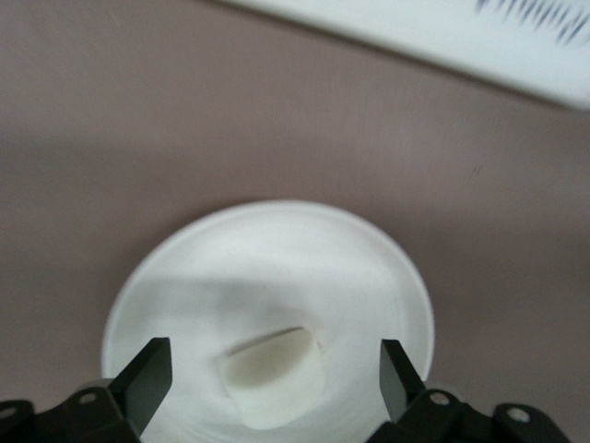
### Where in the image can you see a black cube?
Black cube not found

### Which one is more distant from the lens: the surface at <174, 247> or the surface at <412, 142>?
The surface at <412, 142>

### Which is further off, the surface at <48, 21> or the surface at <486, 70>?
The surface at <486, 70>

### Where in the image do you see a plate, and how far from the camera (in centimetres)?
<185, 268>, 20.0 cm

